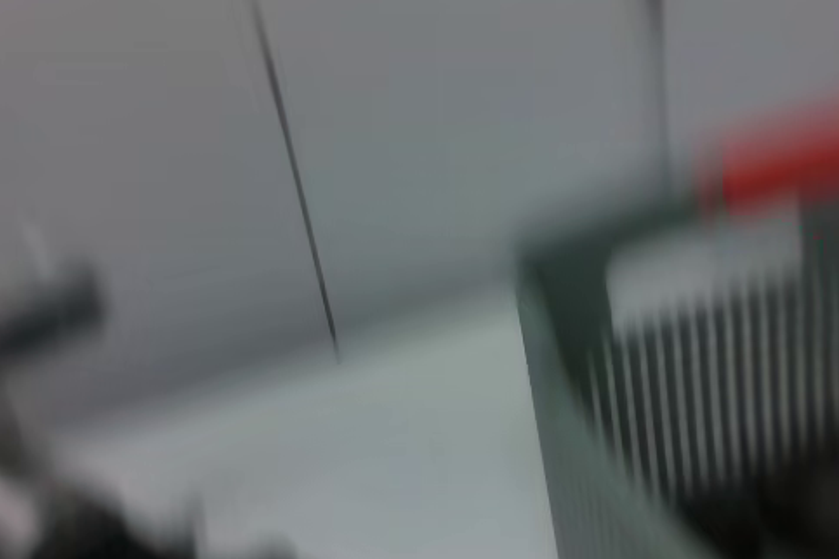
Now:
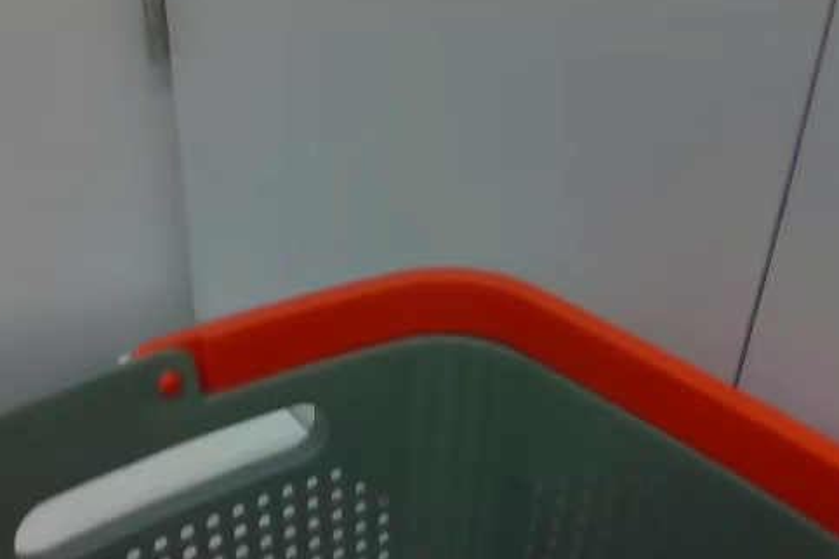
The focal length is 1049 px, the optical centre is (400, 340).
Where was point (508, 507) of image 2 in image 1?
out of view
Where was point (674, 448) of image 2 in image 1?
out of view
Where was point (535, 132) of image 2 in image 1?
out of view
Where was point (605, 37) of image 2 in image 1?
out of view
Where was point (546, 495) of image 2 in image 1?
out of view
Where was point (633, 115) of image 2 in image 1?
out of view
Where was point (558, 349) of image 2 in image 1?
out of view
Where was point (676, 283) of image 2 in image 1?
out of view
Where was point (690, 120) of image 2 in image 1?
out of view
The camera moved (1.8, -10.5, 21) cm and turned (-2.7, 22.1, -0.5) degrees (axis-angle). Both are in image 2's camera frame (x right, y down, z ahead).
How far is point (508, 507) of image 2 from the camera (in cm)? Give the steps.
Same point in image 1: out of view, so can't triangulate
Depth by eye ~ 42.1 cm
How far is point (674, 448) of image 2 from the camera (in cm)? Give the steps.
Same point in image 1: out of view, so can't triangulate
Depth by eye ~ 34.6 cm
